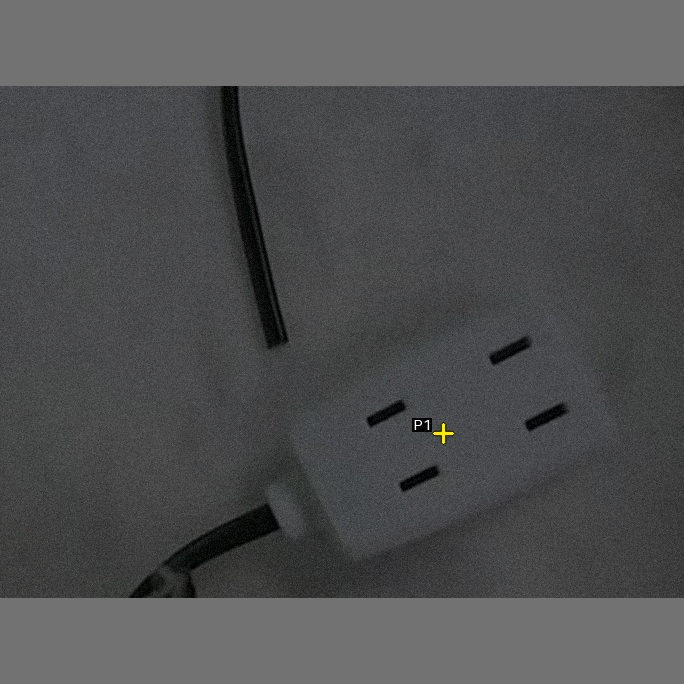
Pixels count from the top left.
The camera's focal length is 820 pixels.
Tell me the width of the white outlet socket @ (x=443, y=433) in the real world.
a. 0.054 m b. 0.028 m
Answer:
b
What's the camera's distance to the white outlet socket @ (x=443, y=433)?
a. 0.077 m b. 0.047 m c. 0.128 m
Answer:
c
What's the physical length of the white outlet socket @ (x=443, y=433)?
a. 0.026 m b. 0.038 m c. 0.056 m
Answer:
c
